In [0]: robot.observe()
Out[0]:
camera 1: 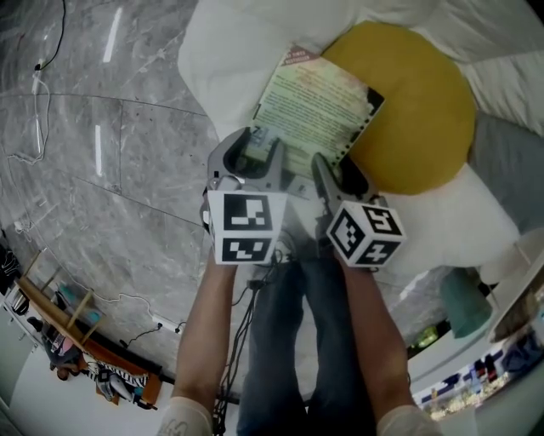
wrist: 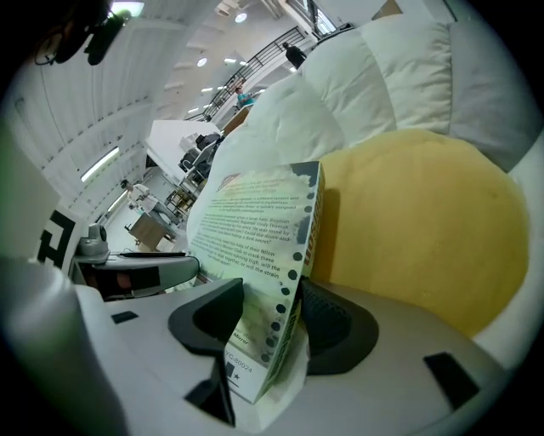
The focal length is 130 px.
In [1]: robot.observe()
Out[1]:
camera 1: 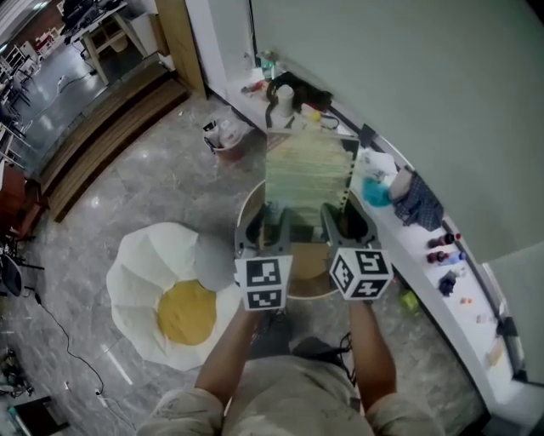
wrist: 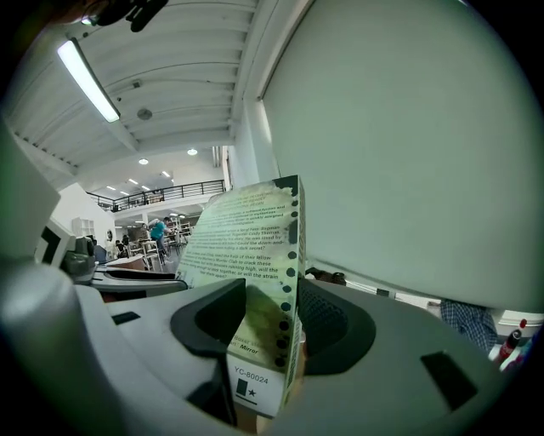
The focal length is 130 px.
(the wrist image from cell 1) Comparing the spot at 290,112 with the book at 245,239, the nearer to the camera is the book at 245,239.
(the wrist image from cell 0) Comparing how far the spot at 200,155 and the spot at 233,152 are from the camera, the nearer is the spot at 233,152.
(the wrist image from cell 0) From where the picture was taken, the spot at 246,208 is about 13.4 cm away.
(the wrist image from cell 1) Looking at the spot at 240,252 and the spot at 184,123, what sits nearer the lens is the spot at 240,252.
